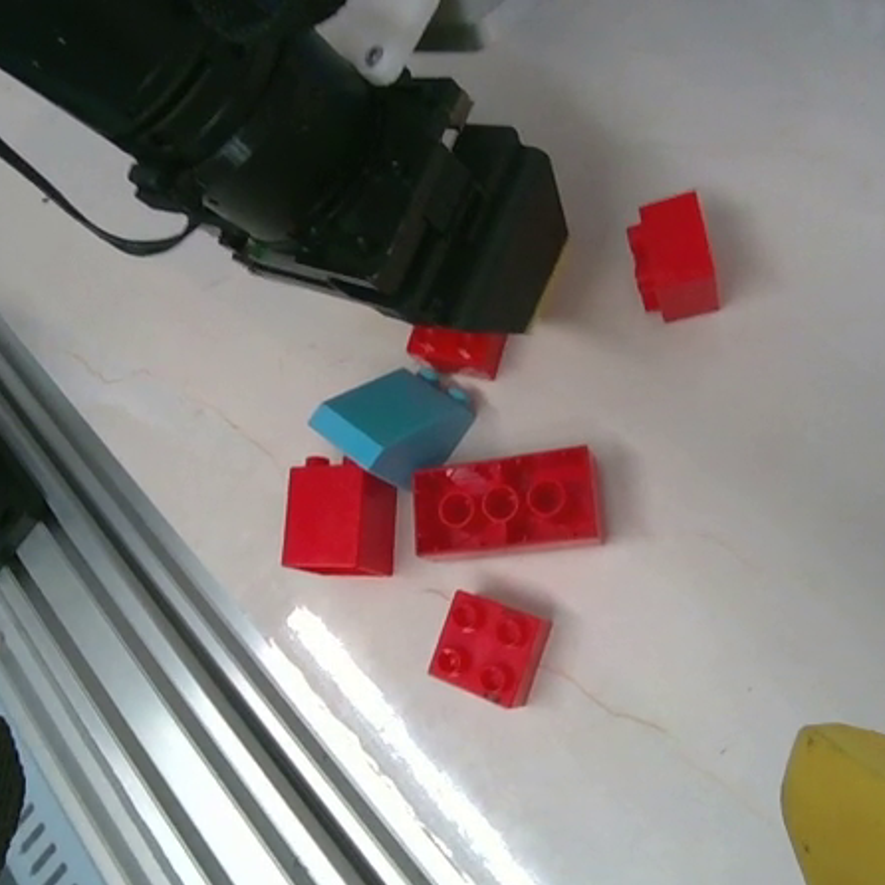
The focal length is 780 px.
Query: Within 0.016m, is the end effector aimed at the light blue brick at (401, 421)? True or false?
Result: false
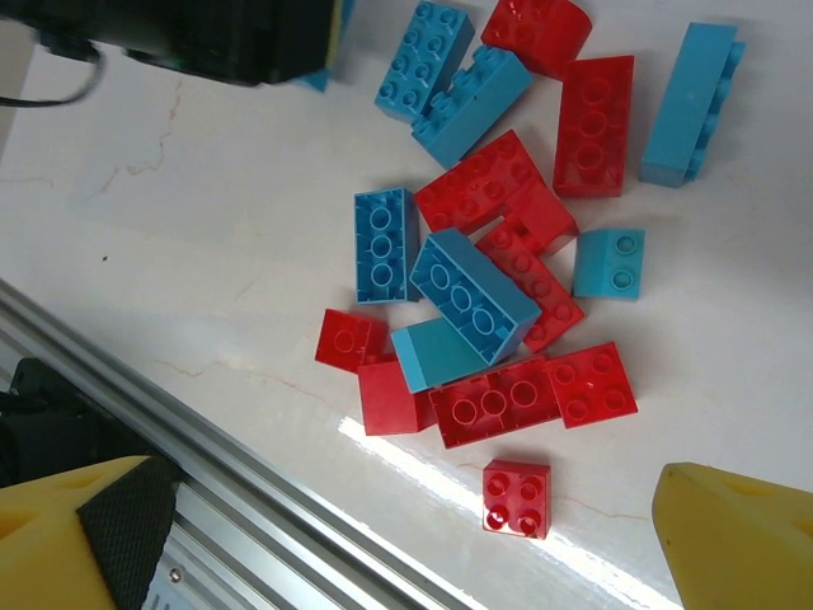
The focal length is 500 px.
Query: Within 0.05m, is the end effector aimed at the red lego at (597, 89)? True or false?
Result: false
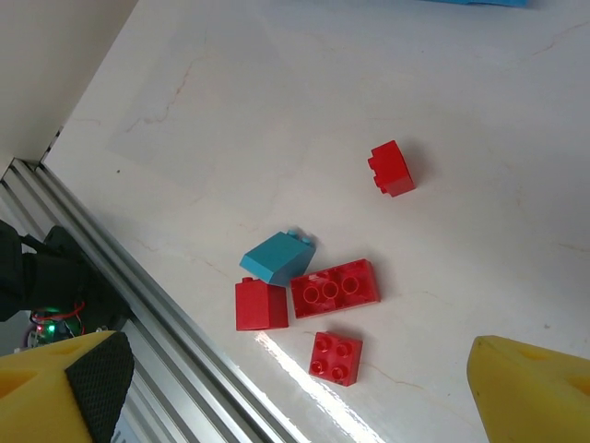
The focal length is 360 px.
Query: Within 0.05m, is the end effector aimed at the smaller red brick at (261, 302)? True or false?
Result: false
